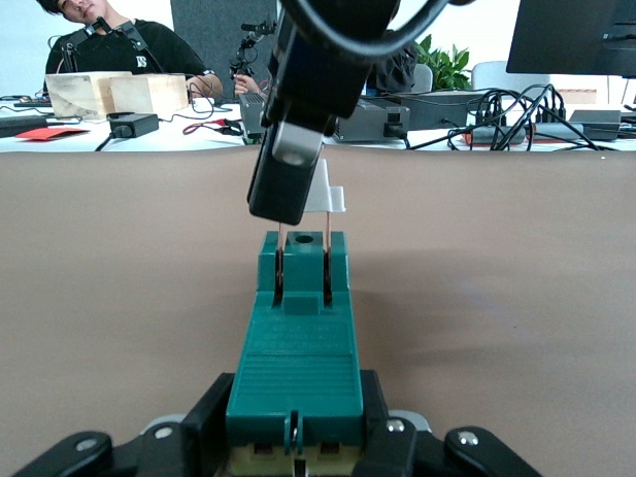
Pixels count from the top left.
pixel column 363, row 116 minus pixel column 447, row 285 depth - 0.401 m.
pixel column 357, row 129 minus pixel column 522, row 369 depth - 0.473 m.
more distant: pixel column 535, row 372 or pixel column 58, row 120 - Pixel column 58, row 120.
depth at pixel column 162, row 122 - 0.878 m.
